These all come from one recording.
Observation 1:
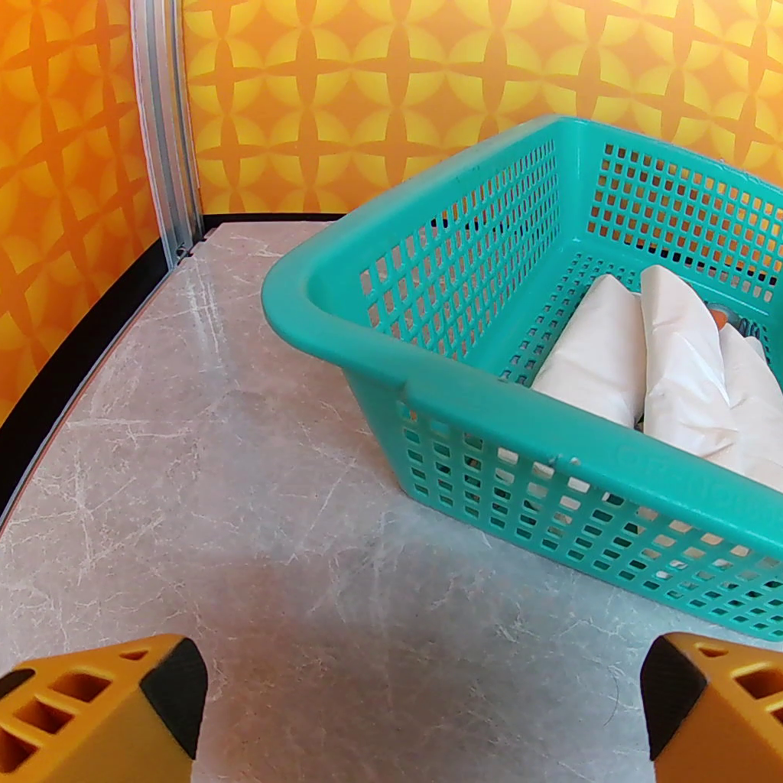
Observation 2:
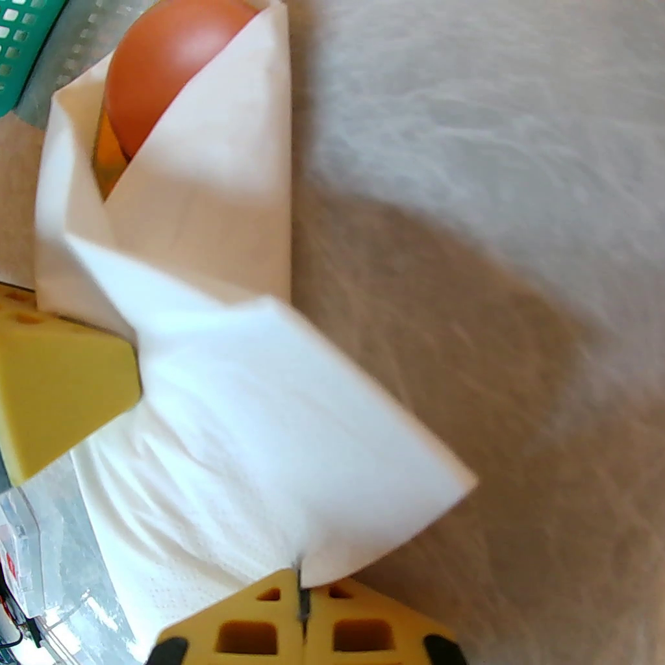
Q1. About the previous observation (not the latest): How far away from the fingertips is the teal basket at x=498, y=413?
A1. The fingertips are 2.1 inches from the teal basket at x=498, y=413.

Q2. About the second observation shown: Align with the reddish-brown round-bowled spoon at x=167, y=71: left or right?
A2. Should be left.

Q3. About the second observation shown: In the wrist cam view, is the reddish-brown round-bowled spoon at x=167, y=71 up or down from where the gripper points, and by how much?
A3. Go 4.1 inches up.

